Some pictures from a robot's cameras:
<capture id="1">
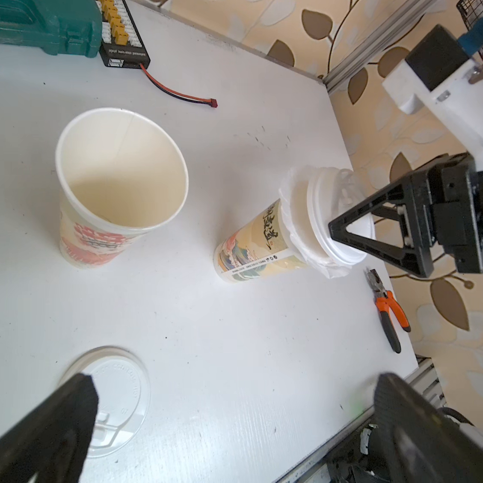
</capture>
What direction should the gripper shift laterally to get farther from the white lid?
right
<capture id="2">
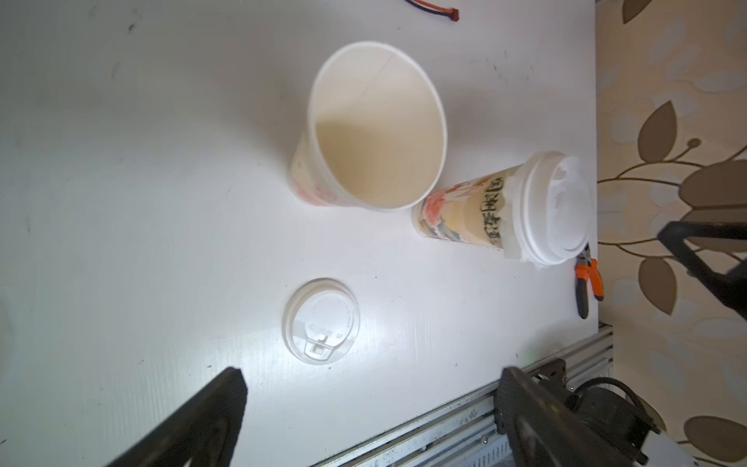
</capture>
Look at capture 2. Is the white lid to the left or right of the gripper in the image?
right
